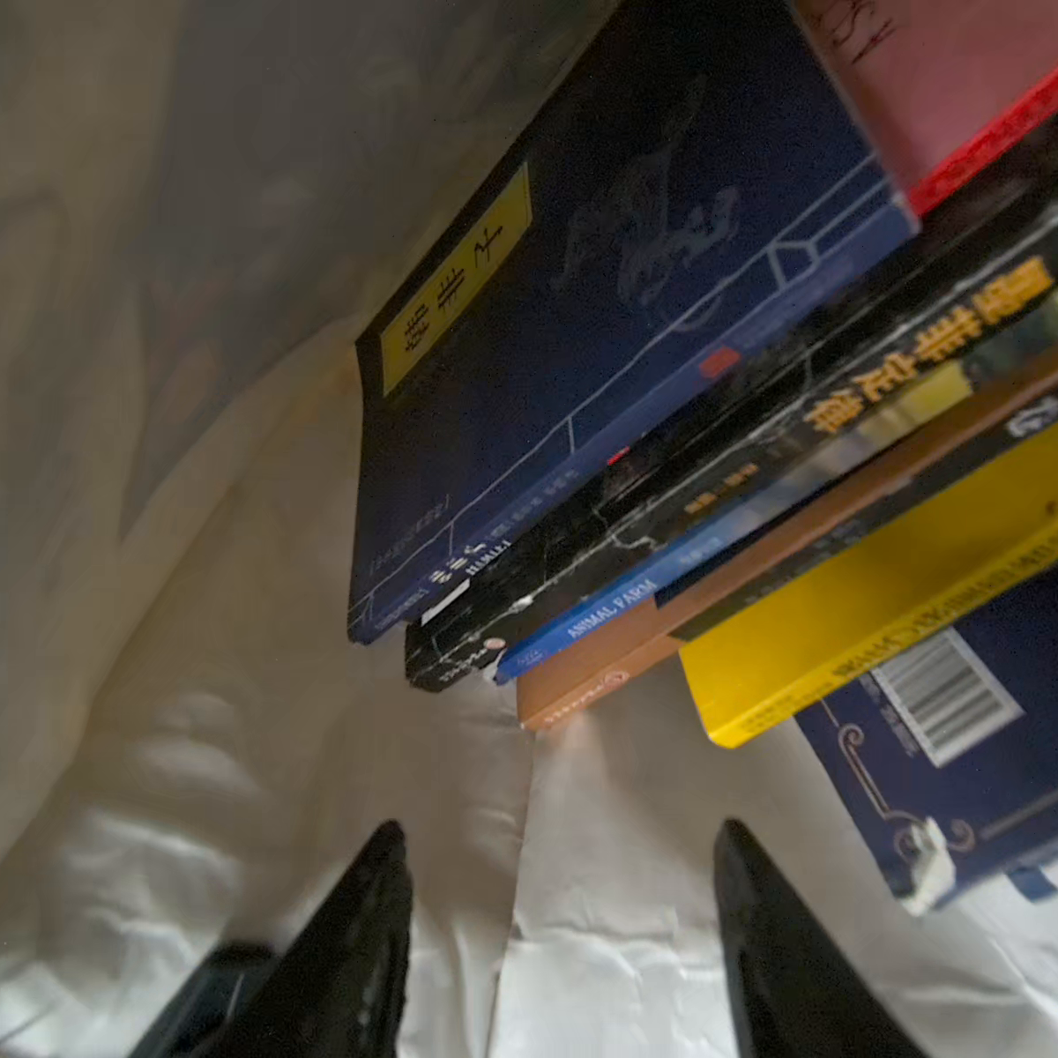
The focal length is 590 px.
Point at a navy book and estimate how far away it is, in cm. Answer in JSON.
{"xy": [689, 200], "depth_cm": 11.7}
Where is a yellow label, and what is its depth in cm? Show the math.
Pixel: (465, 270)
Edge pixels: (383, 368), (529, 194)
Size in the image = √((529 − 383)² + (368 − 194)²) = 227 px
Physical size ≈ 7.8 cm
Depth = focal length × physical size / size in the image = 590 × 7.8 / 227 = 20.3 cm
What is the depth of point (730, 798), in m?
0.154
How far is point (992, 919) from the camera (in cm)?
13.4
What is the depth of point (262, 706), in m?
0.158
